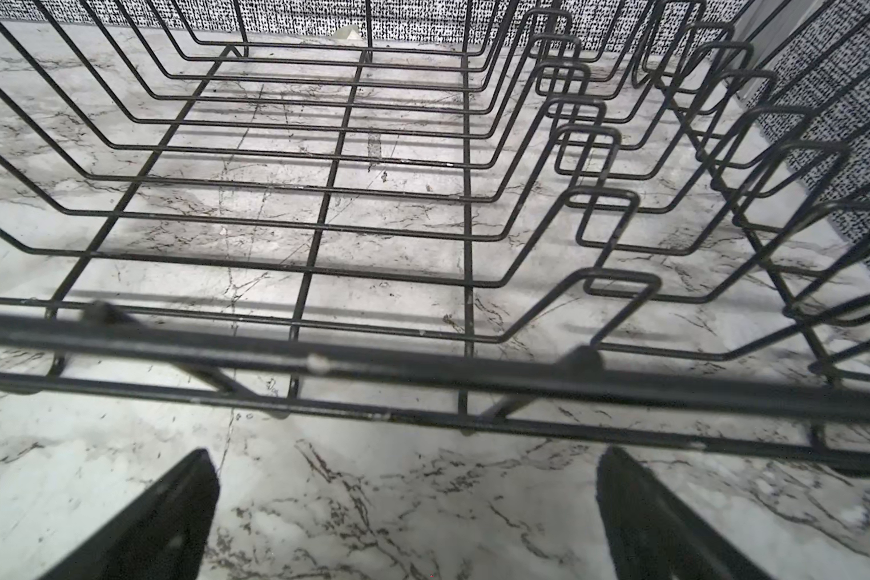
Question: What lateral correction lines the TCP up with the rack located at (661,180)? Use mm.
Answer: About 174 millimeters to the right.

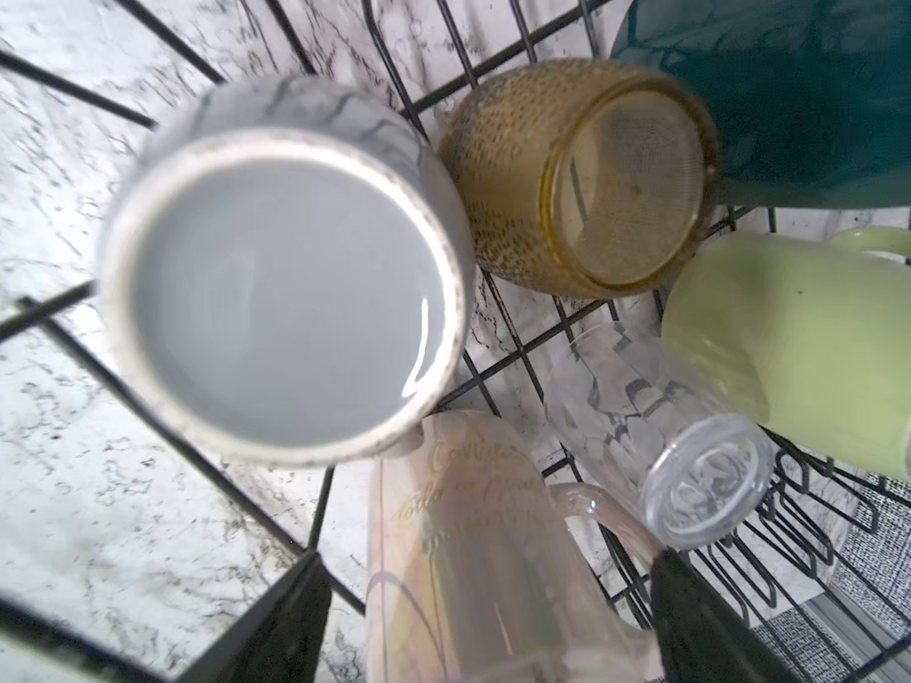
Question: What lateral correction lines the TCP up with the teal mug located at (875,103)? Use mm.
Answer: About 89 millimeters to the right.

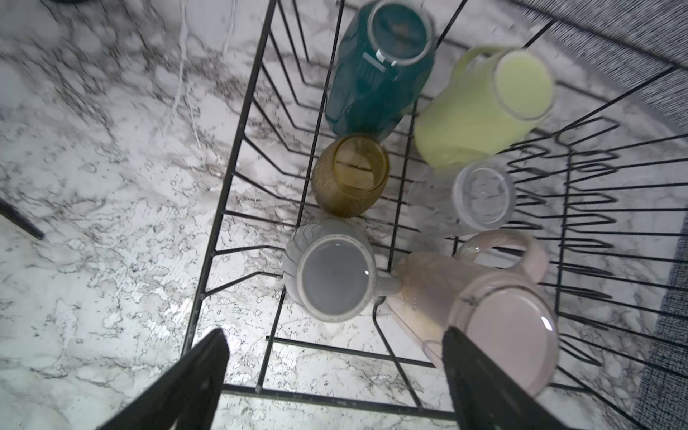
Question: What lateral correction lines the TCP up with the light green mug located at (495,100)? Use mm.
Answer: About 127 millimeters to the right.

